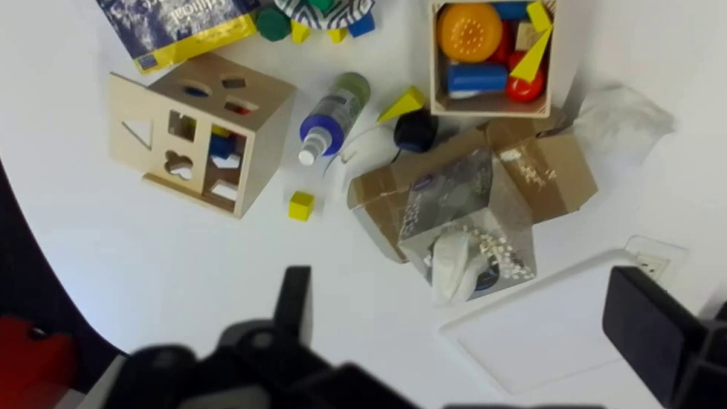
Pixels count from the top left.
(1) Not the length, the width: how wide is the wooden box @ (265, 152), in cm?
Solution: Something like 24 cm.
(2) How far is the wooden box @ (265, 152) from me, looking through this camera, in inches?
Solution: 28 in, roughly.
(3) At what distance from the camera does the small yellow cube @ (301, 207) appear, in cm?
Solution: It's 84 cm away.
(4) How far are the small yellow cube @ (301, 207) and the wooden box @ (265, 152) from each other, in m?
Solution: ~0.15 m
